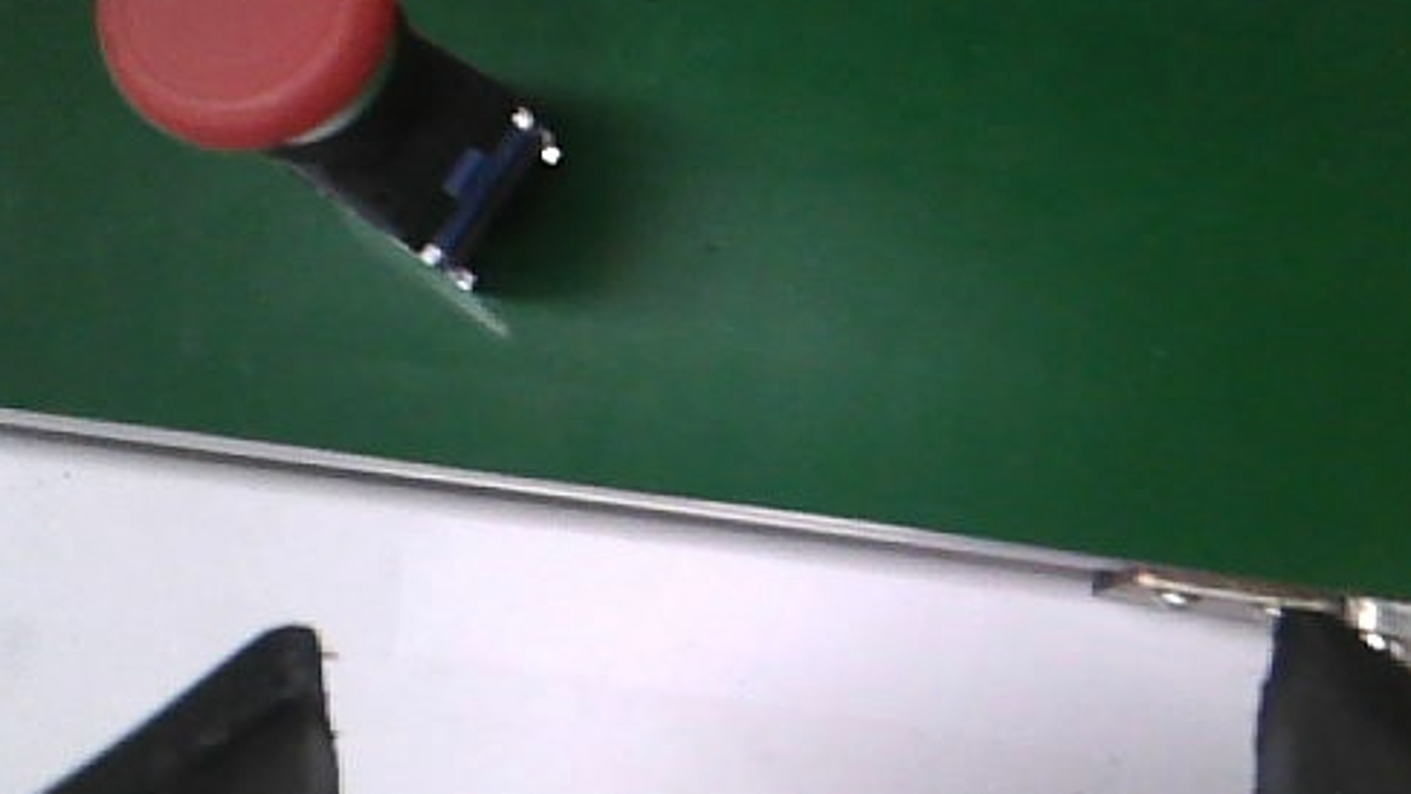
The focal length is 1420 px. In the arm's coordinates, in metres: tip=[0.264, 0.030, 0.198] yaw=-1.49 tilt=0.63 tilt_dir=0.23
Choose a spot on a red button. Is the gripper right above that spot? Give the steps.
Red button: at (244, 10)
Where the gripper would land: (924, 722)
Offset right in the picture ≈ -0.069 m
Offset up in the picture ≈ 0.084 m
Picture right, in the arm's axes = (cos(yaw), sin(yaw)) = (cos(-1.49), sin(-1.49)) = (0.081, -0.997)
Picture up, in the arm's axes = (-sin(yaw), cos(yaw)) = (0.997, 0.081)
Move = offset right × picture right + offset up × picture up = -0.069 × (0.081, -0.997) + 0.084 × (0.997, 0.081) = (0.078, 0.076) m
Target = tip + move = (0.264, 0.030) + (0.078, 0.076) = (0.342, 0.106) m
Distance to move = √(0.078² + 0.076²) = 0.109 m
Lined up (within 0.02 m)? 0.109 ≥ 0.02, so no
